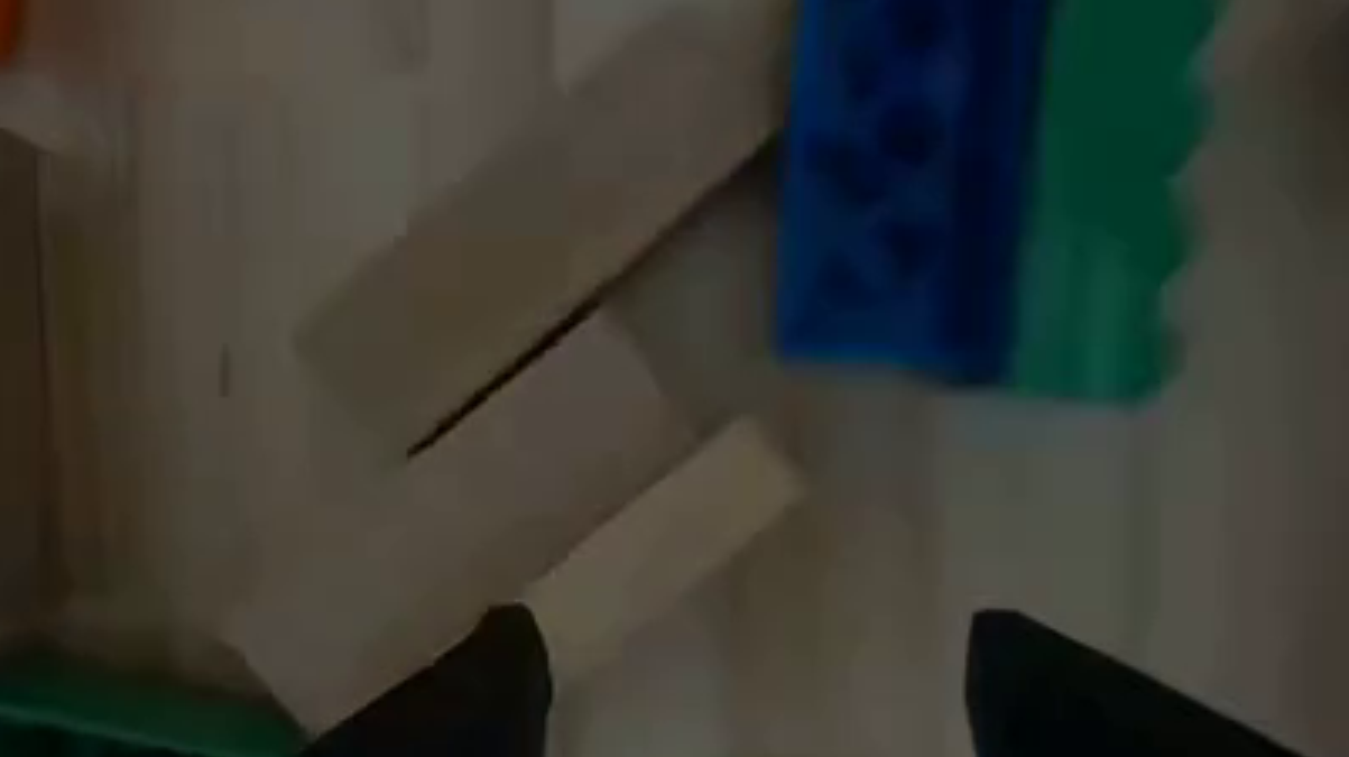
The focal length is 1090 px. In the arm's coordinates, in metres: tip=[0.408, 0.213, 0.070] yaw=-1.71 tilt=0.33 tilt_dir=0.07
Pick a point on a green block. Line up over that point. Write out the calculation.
Green block: at (1135, 11)
Where the gripper would land: (777, 584)
Gap right in the picture: about 0.046 m
Gap up in the picture: about 0.077 m
Picture right, in the arm's axes = (cos(yaw), sin(yaw)) = (cos(-1.71), sin(-1.71)) = (-0.139, -0.990)
Picture up, in the arm's axes = (-sin(yaw), cos(yaw)) = (0.990, -0.139)
Move = gap right * picture right + gap up * picture up = 0.046 * (-0.139, -0.990) + 0.077 * (0.990, -0.139) = (0.070, -0.056) m
Goal = tip + move = (0.408, 0.213) + (0.070, -0.056) = (0.478, 0.157) m
Distance to move = sqrt(0.070^2 + (-0.056)^2) = 0.090 m
Lined up to begin with (within 0.02 m)? 0.090 >= 0.02, so no
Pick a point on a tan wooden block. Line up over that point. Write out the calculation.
Tan wooden block: at (553, 217)
Where the gripper would land: (777, 584)
Gap right in the picture: about -0.032 m
Gap up in the picture: about 0.055 m
Picture right, in the arm's axes = (cos(yaw), sin(yaw)) = (cos(-1.71), sin(-1.71)) = (-0.139, -0.990)
Picture up, in the arm's axes = (-sin(yaw), cos(yaw)) = (0.990, -0.139)
Move = gap right * picture right + gap up * picture up = -0.032 * (-0.139, -0.990) + 0.055 * (0.990, -0.139) = (0.059, 0.024) m
Goal = tip + move = (0.408, 0.213) + (0.059, 0.024) = (0.467, 0.237) m
Distance to move = sqrt(0.059^2 + 0.024^2) = 0.064 m
Lined up to begin with (within 0.02 m)? 0.064 >= 0.02, so no
